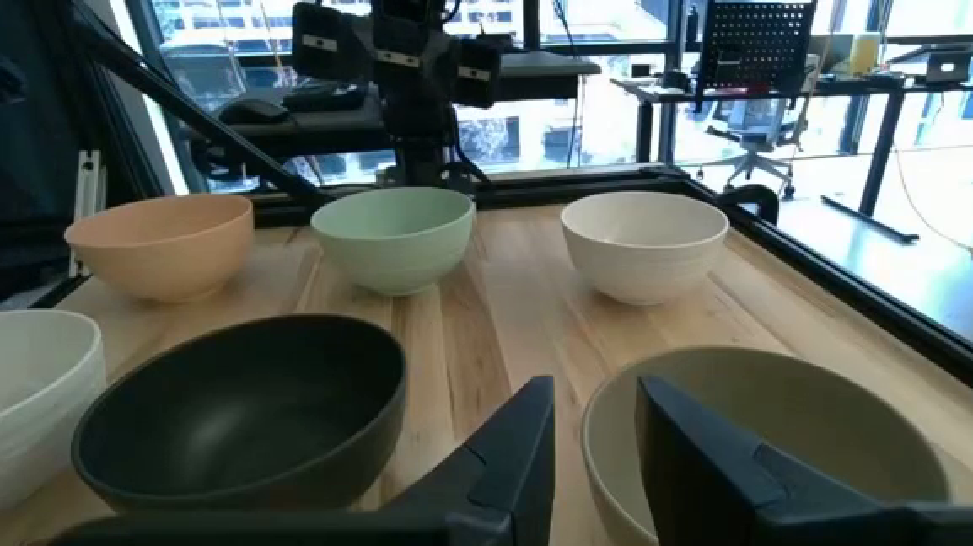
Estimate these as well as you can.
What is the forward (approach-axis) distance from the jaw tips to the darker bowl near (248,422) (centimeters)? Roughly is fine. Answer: 20 cm
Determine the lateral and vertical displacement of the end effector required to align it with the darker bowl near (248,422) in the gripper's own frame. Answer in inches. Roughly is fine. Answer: left: 8 in, down: 5 in
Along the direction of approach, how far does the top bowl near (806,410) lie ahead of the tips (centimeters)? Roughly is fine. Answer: 15 cm
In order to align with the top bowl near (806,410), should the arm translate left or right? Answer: right
